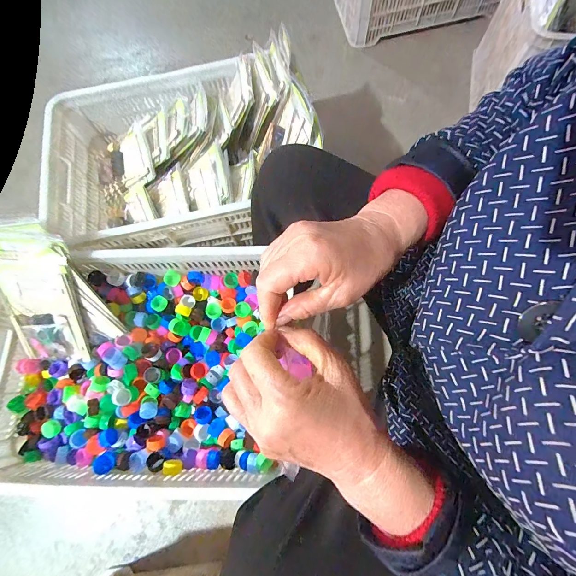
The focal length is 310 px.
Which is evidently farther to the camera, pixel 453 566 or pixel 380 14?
pixel 380 14

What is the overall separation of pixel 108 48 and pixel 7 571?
5.456ft

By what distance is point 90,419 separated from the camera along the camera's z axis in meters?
0.591

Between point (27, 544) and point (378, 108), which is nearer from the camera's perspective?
point (27, 544)

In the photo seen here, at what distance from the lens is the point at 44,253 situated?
0.572 meters

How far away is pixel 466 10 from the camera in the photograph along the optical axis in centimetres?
107.8

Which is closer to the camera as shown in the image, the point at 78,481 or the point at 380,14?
the point at 78,481

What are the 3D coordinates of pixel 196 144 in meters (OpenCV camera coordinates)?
(-0.226, -0.354, 0.760)

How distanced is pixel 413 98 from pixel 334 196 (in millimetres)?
748

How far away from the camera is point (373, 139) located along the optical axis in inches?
40.26

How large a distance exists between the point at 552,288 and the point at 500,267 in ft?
0.094

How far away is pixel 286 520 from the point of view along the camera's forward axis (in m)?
0.378

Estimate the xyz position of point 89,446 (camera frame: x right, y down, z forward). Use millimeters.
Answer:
(-371, 297, 575)

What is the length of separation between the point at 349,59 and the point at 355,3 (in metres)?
0.166

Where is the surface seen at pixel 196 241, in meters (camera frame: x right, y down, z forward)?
(-0.220, -0.113, 0.740)

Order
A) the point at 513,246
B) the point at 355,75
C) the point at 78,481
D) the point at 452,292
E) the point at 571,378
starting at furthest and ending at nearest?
the point at 355,75
the point at 78,481
the point at 452,292
the point at 513,246
the point at 571,378

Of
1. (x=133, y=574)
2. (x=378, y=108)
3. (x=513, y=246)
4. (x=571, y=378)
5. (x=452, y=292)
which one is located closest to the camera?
(x=571, y=378)

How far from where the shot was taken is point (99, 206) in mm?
831

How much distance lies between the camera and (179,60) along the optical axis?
1.181 metres

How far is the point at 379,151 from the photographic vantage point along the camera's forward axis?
1029 mm

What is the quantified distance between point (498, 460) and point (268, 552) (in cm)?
32.0

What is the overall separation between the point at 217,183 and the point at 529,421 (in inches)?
27.62

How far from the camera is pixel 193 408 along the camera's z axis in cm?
64.0
